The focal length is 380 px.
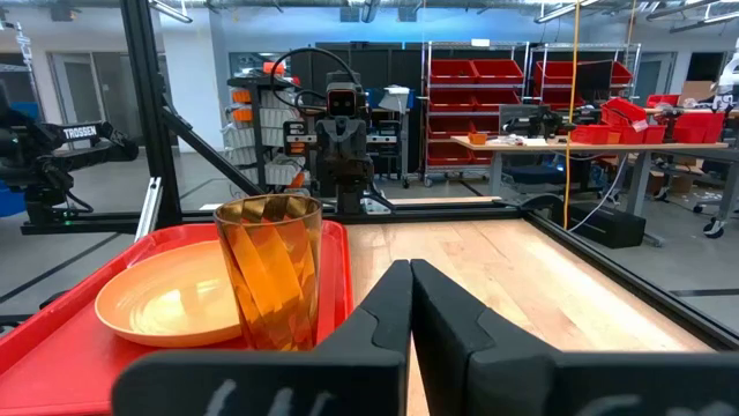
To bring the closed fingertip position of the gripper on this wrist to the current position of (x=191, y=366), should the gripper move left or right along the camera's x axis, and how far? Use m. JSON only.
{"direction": "left", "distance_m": 0.027}

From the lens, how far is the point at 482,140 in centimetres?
258.6

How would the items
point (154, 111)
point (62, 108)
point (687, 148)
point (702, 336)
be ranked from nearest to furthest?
point (702, 336)
point (154, 111)
point (687, 148)
point (62, 108)

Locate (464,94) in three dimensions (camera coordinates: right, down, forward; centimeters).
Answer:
(103.3, -127.7, 408.1)

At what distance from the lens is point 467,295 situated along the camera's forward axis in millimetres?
80

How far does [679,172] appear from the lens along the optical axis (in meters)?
3.317

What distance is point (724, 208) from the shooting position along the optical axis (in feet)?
8.921

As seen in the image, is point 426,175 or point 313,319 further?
point 426,175

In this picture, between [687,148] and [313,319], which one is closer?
[313,319]

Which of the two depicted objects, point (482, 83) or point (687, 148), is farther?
point (482, 83)

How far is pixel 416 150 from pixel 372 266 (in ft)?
13.066

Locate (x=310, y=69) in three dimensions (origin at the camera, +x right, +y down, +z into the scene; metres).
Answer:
(-0.675, -1.562, 4.129)

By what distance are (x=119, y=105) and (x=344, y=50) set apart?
2.935 meters

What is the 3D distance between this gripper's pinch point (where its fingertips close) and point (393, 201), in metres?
0.736

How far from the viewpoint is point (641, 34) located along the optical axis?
15.446 ft

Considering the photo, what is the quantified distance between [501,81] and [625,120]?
184.7cm

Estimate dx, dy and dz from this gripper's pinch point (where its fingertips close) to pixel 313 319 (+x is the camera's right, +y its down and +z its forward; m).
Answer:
(-0.061, 0.078, 0.221)

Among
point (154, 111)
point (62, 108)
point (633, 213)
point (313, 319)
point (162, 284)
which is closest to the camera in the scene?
point (313, 319)

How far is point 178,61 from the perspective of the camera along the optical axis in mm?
4893

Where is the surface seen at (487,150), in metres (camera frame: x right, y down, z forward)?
(0.759, -0.386, 2.409)

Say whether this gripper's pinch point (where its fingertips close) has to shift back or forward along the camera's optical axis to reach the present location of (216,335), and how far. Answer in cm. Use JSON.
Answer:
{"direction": "forward", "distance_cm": 24.5}

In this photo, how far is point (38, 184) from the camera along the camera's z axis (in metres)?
0.691

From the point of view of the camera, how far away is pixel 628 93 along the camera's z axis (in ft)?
12.552

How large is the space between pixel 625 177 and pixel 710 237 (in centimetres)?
74.4

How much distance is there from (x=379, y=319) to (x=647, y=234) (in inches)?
134.09

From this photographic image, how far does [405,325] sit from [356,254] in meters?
0.539

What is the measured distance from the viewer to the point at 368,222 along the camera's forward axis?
0.746 metres
